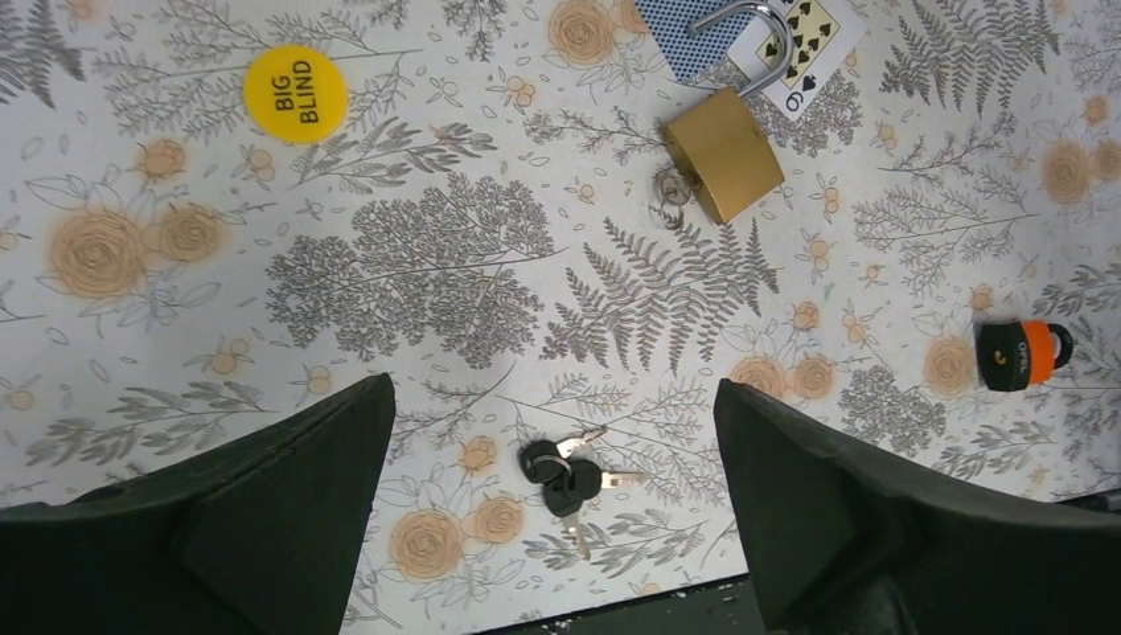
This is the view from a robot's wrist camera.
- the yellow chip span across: 5.2 cm.
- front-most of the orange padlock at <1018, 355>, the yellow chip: The yellow chip.
